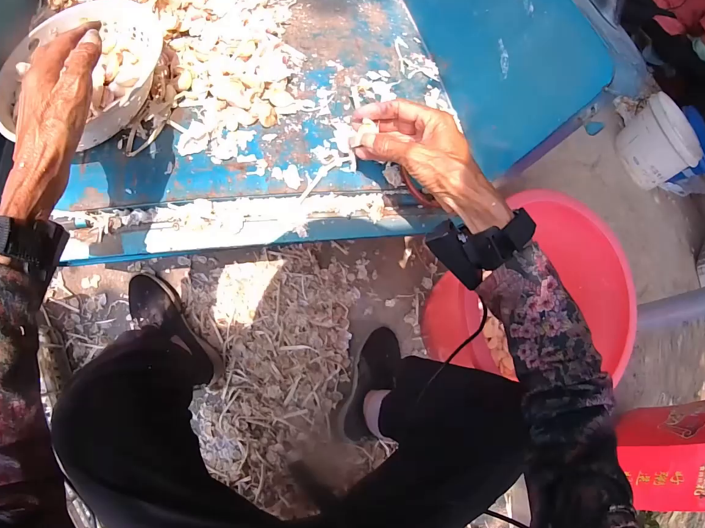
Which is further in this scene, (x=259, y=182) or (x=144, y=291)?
(x=144, y=291)

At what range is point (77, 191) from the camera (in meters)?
0.307

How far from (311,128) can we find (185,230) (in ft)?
0.609

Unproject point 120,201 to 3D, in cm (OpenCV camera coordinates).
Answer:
(-23.0, -6.3, 32.0)

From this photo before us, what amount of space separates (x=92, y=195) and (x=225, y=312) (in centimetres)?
39.2

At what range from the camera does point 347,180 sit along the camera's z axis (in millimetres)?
403

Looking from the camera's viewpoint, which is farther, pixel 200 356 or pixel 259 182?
pixel 200 356

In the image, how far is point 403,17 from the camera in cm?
52.3

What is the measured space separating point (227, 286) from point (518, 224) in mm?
550

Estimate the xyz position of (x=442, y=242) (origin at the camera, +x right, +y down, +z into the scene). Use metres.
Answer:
(0.085, -0.019, 0.345)

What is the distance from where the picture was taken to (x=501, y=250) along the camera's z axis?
299 millimetres

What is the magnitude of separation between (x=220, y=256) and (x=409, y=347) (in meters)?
0.428

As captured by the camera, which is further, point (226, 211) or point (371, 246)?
point (371, 246)

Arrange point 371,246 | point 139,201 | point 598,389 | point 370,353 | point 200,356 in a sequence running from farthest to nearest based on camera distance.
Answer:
point 371,246 → point 370,353 → point 200,356 → point 139,201 → point 598,389

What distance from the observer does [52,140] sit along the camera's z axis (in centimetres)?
15.9

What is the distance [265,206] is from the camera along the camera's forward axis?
1.235ft

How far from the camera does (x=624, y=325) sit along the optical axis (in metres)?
0.501

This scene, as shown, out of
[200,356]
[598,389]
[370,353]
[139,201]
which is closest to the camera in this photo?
[598,389]

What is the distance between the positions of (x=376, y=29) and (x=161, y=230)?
430 mm

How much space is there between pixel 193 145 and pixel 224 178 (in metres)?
0.055

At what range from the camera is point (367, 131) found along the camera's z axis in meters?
0.341

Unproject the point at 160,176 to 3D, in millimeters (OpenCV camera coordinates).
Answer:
(-195, -90, 341)

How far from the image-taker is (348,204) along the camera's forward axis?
40.7 centimetres
